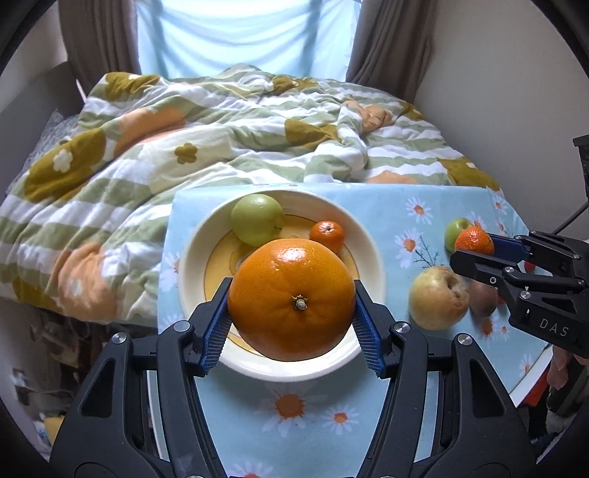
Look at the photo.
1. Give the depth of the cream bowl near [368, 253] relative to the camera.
230 mm
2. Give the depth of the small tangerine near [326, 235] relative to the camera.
229 mm
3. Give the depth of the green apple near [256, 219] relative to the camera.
215 mm
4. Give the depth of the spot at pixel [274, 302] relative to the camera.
78 mm
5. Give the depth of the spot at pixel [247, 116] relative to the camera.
684 mm
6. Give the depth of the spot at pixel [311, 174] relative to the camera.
500 mm
